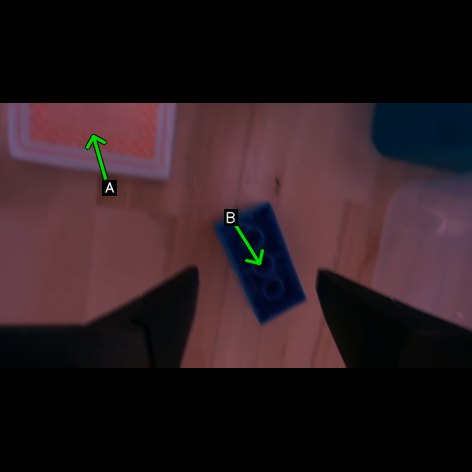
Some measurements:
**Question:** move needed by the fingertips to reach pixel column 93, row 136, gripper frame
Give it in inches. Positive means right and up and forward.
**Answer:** (-3.0, 2.4, 0.9)

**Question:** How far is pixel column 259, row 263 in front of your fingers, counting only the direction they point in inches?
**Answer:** 1.1

